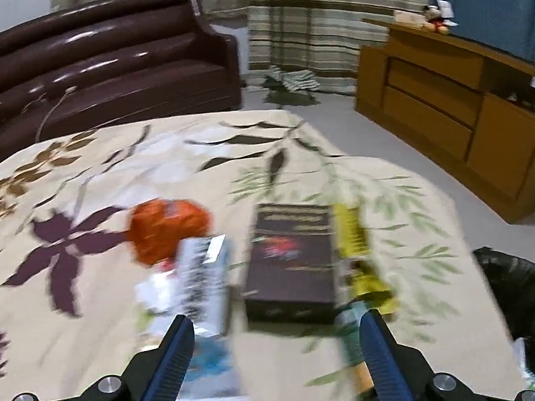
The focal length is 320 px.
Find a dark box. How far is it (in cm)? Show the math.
Pixel: (290, 281)
Opposite edges: (249, 262), (334, 264)
Size in the image = sqrt((334 - 249)^2 + (264 - 262)^2) = 85 px
Actual size: about 5.0 cm
Depth = focal length * actual size / size in the image = 320 * 5.0 / 85 = 18.8 cm
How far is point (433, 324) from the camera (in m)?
0.173
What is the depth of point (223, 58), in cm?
180.3
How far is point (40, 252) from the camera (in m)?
0.217
